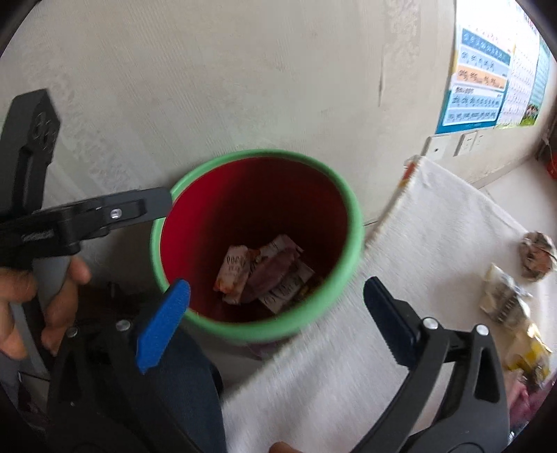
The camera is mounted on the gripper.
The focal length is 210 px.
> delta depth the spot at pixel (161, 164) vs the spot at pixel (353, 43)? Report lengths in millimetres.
~89 millimetres
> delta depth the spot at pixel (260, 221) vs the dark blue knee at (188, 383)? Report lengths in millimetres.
~249 millimetres
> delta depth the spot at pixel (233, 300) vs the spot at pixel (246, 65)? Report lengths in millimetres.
~123 millimetres
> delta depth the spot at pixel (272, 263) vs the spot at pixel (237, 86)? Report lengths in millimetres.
~116 millimetres
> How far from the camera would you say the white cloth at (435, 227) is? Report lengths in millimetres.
~211 millimetres
